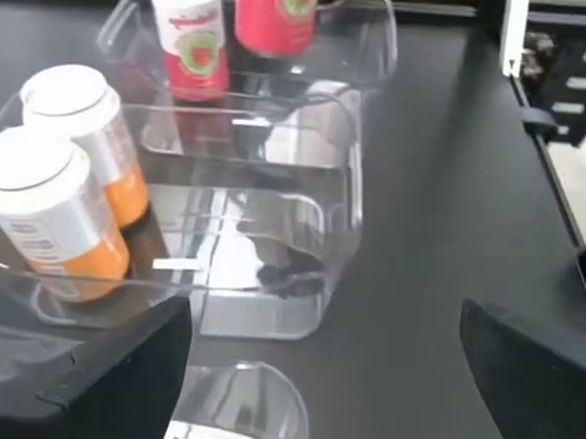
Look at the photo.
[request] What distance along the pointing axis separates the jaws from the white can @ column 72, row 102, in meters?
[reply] Roughly 0.223 meters
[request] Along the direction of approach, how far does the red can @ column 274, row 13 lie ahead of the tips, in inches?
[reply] Roughly 11.3 inches
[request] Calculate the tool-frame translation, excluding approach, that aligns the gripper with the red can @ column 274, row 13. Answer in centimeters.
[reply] Left by 2.4 centimeters and up by 10.6 centimeters
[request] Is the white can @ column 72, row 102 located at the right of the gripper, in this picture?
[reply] No
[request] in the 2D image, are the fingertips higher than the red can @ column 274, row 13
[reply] No
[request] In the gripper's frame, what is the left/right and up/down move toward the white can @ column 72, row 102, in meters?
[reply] Left by 0.162 meters and up by 0.043 meters
